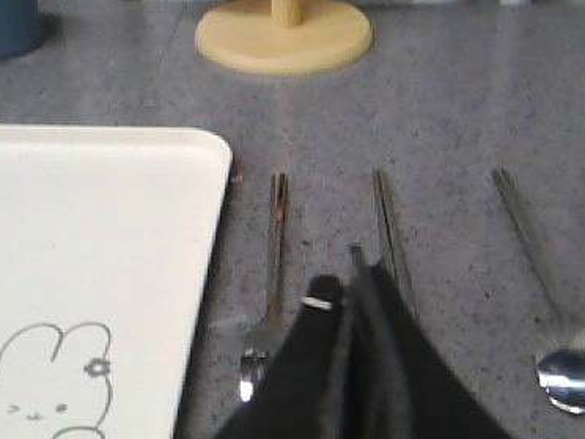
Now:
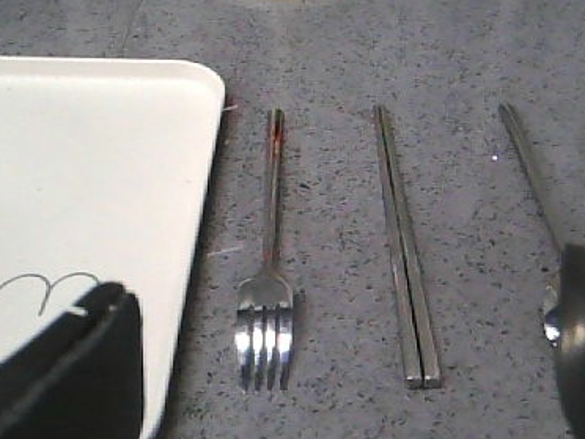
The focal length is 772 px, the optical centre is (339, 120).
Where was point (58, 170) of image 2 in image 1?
[72, 229]
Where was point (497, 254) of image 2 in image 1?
[492, 305]
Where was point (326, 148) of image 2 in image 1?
[327, 208]
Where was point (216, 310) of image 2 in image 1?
[220, 357]
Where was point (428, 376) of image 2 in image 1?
hidden
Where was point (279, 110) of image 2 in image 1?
[282, 174]
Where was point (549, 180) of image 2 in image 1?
[541, 237]
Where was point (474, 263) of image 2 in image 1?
[469, 314]
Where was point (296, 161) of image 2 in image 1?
[298, 220]
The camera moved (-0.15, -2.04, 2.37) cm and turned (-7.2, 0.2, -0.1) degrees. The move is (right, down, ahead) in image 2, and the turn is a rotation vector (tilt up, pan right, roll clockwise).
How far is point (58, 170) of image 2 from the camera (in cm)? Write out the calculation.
Same point in image 1: (72, 229)
Lens distortion: small
With the camera's turn undone = (72, 229) rotated by (7.2, -0.2, 0.1) degrees = (71, 131)
Disparity in y = 131 - 170 = -39 px
Pixels from centre = 131 - 120 = 11 px
Depth = (focal length · move down - pixels from centre · move ahead) / disparity = (772 · (-2.04) - 11 · 2.37) / (-39) = (-1574.88 - 26.07) / (-39) = -1600.95 / (-39) = 41.1 cm
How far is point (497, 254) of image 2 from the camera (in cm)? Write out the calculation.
Same point in image 1: (492, 305)
Lens distortion: small
With the camera's turn undone = (492, 305) rotated by (7.2, -0.2, 0.1) degrees = (486, 205)
Disparity in y = 205 - 254 = -49 px
Pixels from centre = 205 - 120 = 85 px
Depth = (focal length · move down - pixels from centre · move ahead) / disparity = (772 · (-2.04) - 85 · 2.37) / (-49) = (-1574.88 - 201.45) / (-49) = -1776.33 / (-49) = 36.3 cm
